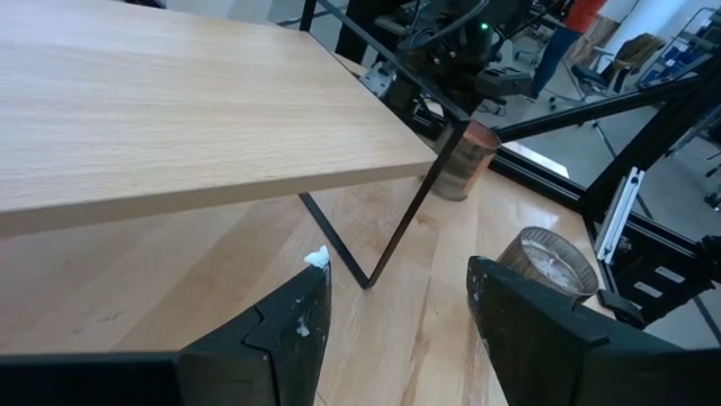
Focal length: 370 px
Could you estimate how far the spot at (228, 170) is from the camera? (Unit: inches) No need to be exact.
Maybe 6 inches.
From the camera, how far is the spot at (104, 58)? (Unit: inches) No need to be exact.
That's 8 inches.
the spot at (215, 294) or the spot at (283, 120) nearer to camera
That would be the spot at (283, 120).
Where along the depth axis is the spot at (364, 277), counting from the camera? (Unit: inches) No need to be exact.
13 inches from the camera.
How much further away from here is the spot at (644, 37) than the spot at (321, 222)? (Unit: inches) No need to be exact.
132 inches.
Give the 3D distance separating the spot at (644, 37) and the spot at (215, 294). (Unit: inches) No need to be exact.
roughly 194 inches
